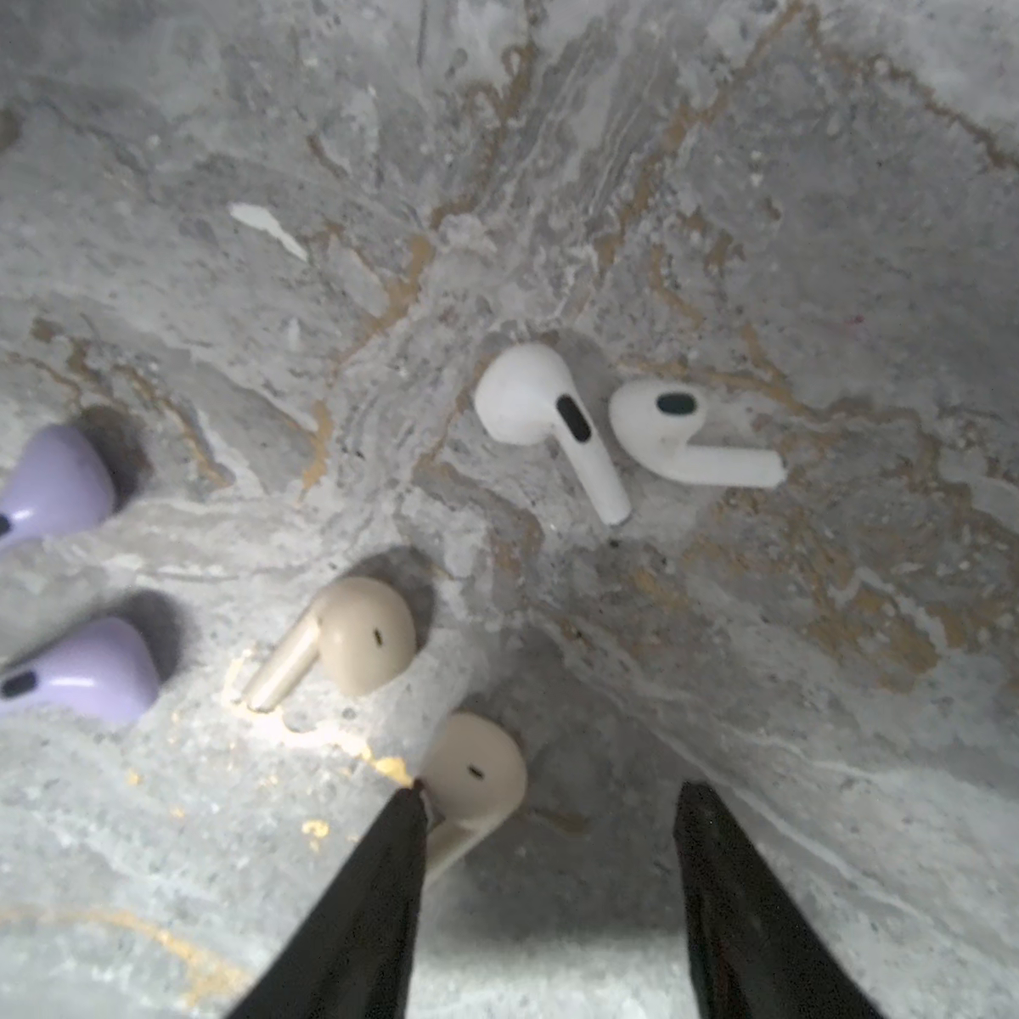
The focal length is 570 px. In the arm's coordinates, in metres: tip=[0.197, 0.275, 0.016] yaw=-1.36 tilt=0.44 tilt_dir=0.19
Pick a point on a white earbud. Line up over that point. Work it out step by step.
White earbud: pixel (659, 412)
Spot straight below the gripper: (547, 786)
Offset right in the image: about 0.018 m
Offset up in the image: about 0.063 m
Image right, in the arm's axes = (cos(yaw), sin(yaw)) = (cos(-1.36), sin(-1.36)) = (0.209, -0.978)
Image up, in the arm's axes = (-sin(yaw), cos(yaw)) = (0.978, 0.209)
Move = offset right * image right + offset up * image up = 0.018 * (0.209, -0.978) + 0.063 * (0.978, 0.209) = (0.065, -0.004) m
New position = tip + move = (0.197, 0.275) + (0.065, -0.004) = (0.262, 0.271) m
Length of the move = sqrt(0.065^2 + (-0.004)^2) = 0.065 m
Lined up before the move (within 0.02 m)? 0.065 >= 0.02, so no
